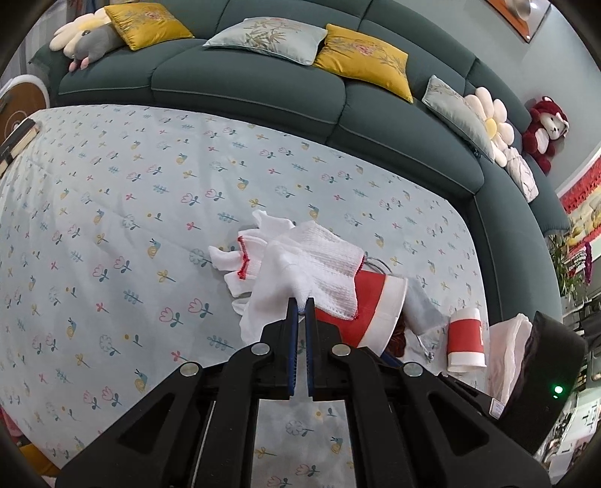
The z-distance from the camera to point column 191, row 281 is 20.3cm.
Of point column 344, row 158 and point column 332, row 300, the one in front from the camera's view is point column 332, row 300.
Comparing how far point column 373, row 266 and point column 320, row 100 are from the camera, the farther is point column 320, row 100.
